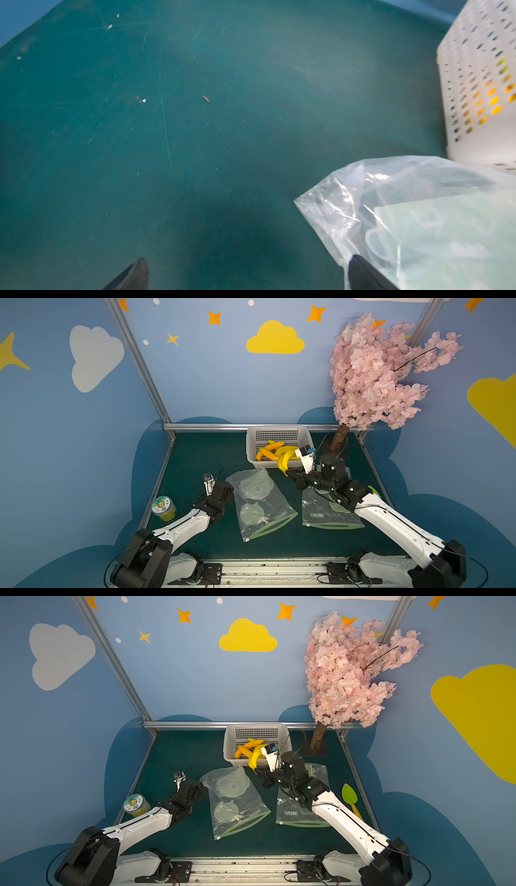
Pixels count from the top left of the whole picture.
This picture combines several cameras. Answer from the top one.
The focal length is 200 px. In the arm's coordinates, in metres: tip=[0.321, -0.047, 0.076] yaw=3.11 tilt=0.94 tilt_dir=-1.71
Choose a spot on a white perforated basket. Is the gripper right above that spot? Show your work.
White perforated basket: pixel (475, 144)
Spot straight below the gripper: (237, 248)
Gap right in the picture ≈ 0.209 m
Gap up in the picture ≈ 0.077 m
Picture right, in the arm's axes = (cos(yaw), sin(yaw)) = (cos(3.11), sin(3.11)) = (-1.000, 0.032)
Picture up, in the arm's axes = (-sin(yaw), cos(yaw)) = (-0.032, -1.000)
Move = gap right × picture right + gap up × picture up = 0.209 × (-1.000, 0.032) + 0.077 × (-0.032, -1.000) = (-0.211, -0.070) m
Target = tip + move = (0.321, -0.047) + (-0.211, -0.070) = (0.110, -0.117) m
Length of the move = √((-0.211)² + (-0.070)²) = 0.222 m
Lined up (within 0.02 m)? 0.222 ≥ 0.02, so no
